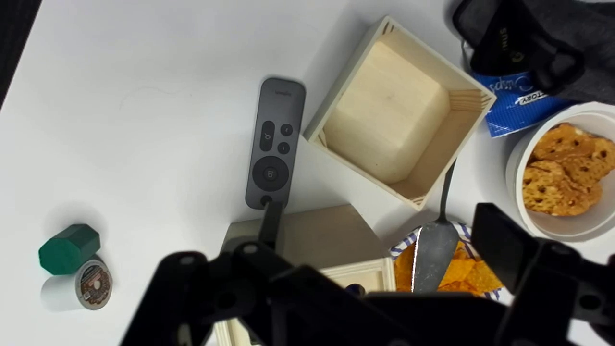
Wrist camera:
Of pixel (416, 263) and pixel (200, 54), pixel (416, 263) is higher.
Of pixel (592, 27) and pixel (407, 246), pixel (592, 27) is higher.
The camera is fifteen inches above the table.
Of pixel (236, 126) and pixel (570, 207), pixel (570, 207) is higher.
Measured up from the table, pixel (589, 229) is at two inches.
